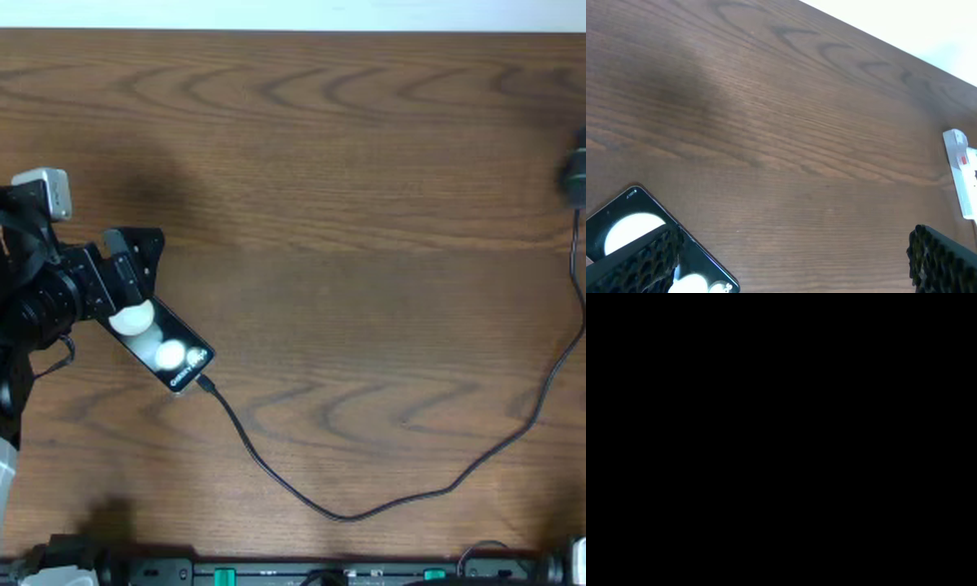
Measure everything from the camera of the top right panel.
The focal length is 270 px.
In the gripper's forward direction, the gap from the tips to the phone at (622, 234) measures 11.9 cm.
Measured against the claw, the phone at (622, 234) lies left.
